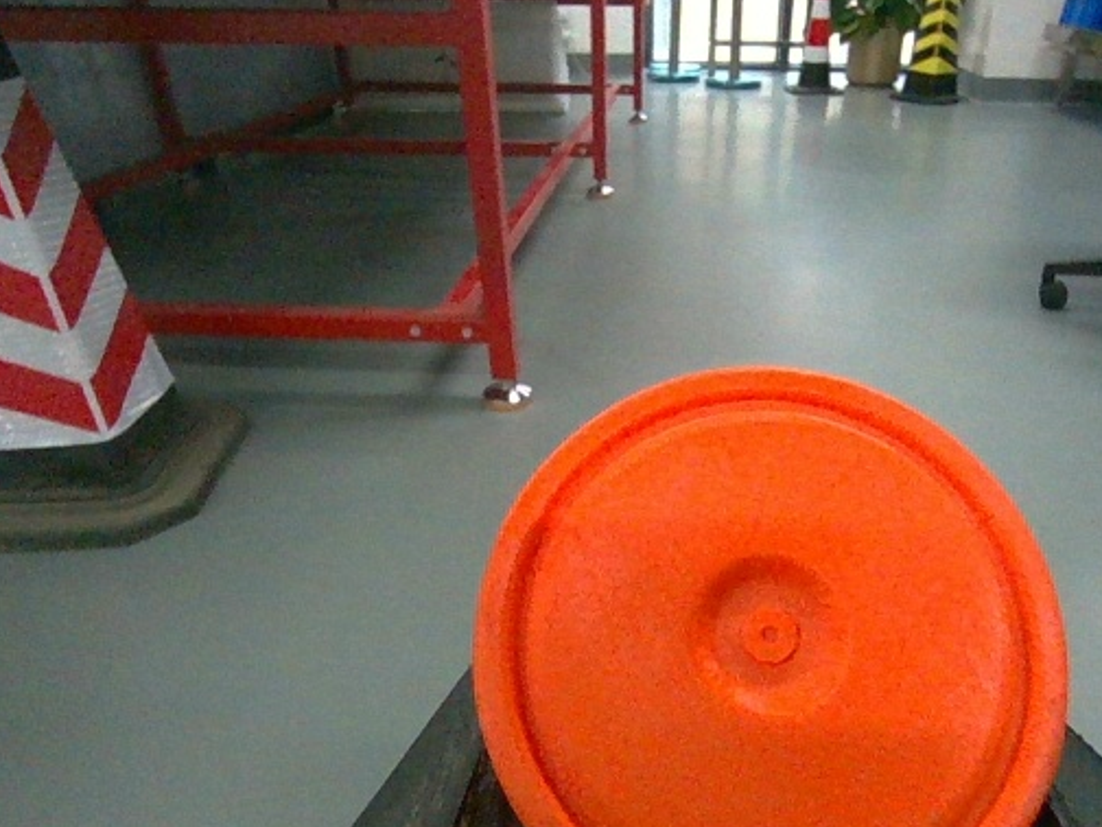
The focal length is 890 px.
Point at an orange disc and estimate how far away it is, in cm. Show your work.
Location: (772, 639)
Edges: (475, 667), (1065, 667)
Size in pixels = 1065 - 475 = 590 px
True size: about 4.5 cm
Depth = focal length * true size / size in pixels = 890 * 4.5 / 590 = 6.8 cm
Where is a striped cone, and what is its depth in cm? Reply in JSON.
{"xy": [77, 447], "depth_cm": 109.0}
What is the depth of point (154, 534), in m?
1.10
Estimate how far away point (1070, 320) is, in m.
1.79
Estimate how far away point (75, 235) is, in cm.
106.9
